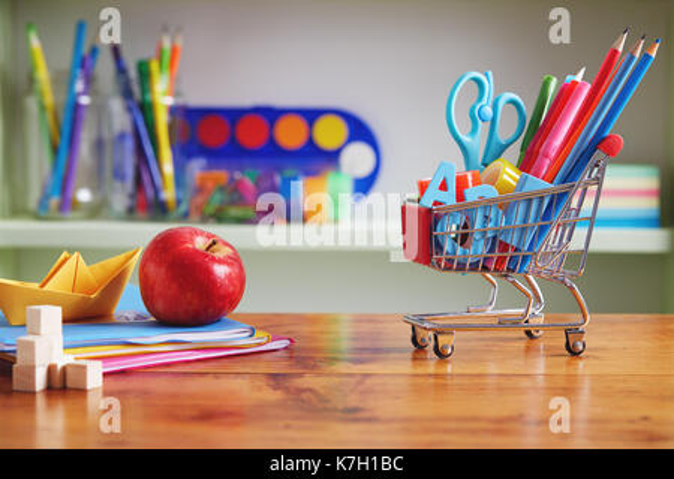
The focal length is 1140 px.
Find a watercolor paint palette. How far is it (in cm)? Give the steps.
Location: (277, 141)
Opposite edges: (175, 132), (378, 150)
Span in the image = sqrt((378 - 175)^2 + (150 - 132)^2) = 204 px
Real span ≈ 18.7 cm
Distance = focal length * real span / span in the image = 1140 * 18.7 / 204 = 104.5 cm
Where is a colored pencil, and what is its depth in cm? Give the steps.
Location: (66, 119)
Opposite edges: (45, 211), (83, 21)
Span in the image = sqrt((83 - 45)^2 + (211 - 21)^2) = 194 px
Real span ≈ 17.1 cm
Distance = focal length * real span / span in the image = 1140 * 17.1 / 194 = 100.5 cm
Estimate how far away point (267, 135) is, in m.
1.05
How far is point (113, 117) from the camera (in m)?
1.02
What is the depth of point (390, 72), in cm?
107.4
